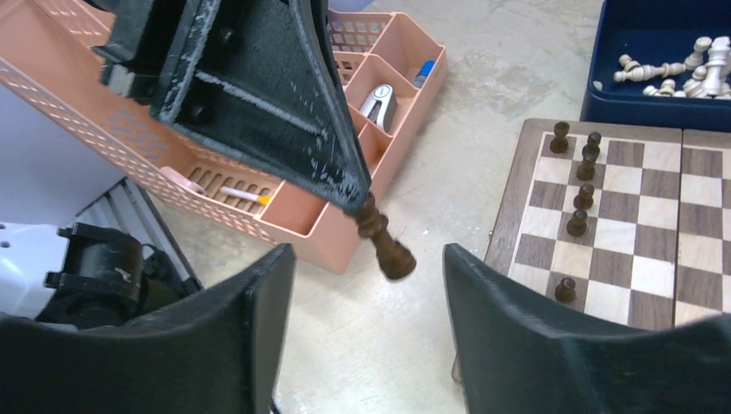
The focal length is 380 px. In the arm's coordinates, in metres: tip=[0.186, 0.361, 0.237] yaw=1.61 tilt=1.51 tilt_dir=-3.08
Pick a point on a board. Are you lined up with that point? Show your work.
Board: pixel (643, 292)
Spot straight below the gripper: (444, 373)
Error right in the picture ≈ 0.166 m
Error up in the picture ≈ 0.044 m
Picture right, in the arm's axes = (cos(yaw), sin(yaw)) = (cos(1.61), sin(1.61)) = (-0.039, 0.999)
Picture up, in the arm's axes = (-sin(yaw), cos(yaw)) = (-0.999, -0.039)
Move = error right * picture right + error up * picture up = 0.166 * (-0.039, 0.999) + 0.044 * (-0.999, -0.039) = (-0.050, 0.164) m
Goal = tip + move = (0.186, 0.361) + (-0.050, 0.164) = (0.136, 0.525) m
Distance to move = sqrt((-0.050)^2 + 0.164^2) = 0.171 m
Lined up (within 0.02 m)? 0.171 >= 0.02, so no
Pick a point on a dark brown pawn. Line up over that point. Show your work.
Dark brown pawn: pixel (559, 142)
Spot straight below the gripper: (444, 373)
Error right in the picture ≈ 0.142 m
Error up in the picture ≈ 0.197 m
Picture right, in the arm's axes = (cos(yaw), sin(yaw)) = (cos(1.61), sin(1.61)) = (-0.039, 0.999)
Picture up, in the arm's axes = (-sin(yaw), cos(yaw)) = (-0.999, -0.039)
Move = error right * picture right + error up * picture up = 0.142 * (-0.039, 0.999) + 0.197 * (-0.999, -0.039) = (-0.202, 0.134) m
Goal = tip + move = (0.186, 0.361) + (-0.202, 0.134) = (-0.016, 0.495) m
Distance to move = sqrt((-0.202)^2 + 0.134^2) = 0.242 m
Already lined up (within 0.02 m)? 0.242 >= 0.02, so no
